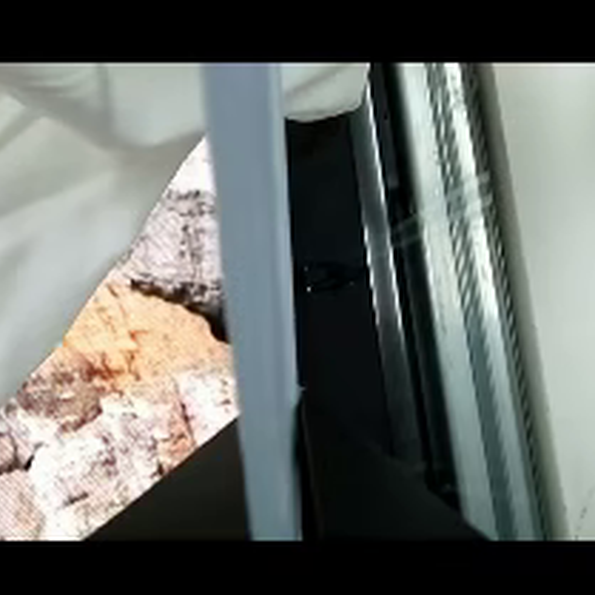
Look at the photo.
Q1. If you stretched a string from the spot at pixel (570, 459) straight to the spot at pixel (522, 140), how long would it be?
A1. about 14.6cm

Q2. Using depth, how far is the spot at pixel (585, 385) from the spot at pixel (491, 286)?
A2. about 6.1cm

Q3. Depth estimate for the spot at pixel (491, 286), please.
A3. about 31.7cm

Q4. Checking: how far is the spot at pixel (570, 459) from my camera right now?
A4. about 31.1cm

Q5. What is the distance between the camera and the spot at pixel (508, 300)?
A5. about 31.7cm

